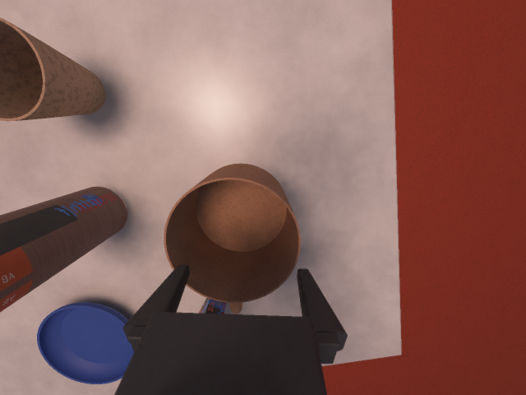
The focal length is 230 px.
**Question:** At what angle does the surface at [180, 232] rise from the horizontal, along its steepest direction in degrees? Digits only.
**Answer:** 90

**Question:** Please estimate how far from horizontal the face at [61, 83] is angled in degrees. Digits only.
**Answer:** 82

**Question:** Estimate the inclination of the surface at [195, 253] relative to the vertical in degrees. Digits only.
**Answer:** 0

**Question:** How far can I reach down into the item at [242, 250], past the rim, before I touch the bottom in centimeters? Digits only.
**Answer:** 7.9

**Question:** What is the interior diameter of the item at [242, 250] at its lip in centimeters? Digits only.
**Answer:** 9.6

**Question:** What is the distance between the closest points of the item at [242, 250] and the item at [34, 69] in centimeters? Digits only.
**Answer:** 10.5

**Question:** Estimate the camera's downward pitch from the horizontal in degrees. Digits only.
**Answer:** 75

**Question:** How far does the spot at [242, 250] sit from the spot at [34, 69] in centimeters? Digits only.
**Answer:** 23.9

